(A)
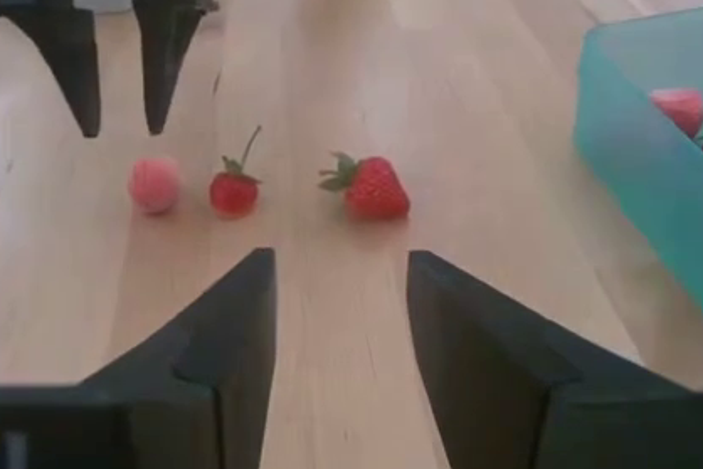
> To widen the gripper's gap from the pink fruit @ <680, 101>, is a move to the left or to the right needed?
left
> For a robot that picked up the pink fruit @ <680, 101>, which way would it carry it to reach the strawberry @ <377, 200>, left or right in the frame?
left
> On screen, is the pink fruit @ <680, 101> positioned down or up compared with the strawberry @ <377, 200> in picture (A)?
up
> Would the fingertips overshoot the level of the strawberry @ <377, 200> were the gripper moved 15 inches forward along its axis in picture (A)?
yep
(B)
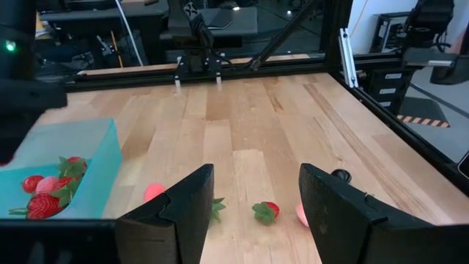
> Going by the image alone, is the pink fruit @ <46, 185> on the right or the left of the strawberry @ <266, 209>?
left
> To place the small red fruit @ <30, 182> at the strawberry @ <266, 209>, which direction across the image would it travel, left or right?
right
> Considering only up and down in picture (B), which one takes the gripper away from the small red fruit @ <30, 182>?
up
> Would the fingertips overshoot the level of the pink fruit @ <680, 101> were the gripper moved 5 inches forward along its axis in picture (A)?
nope
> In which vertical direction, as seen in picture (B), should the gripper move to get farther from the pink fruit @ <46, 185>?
up
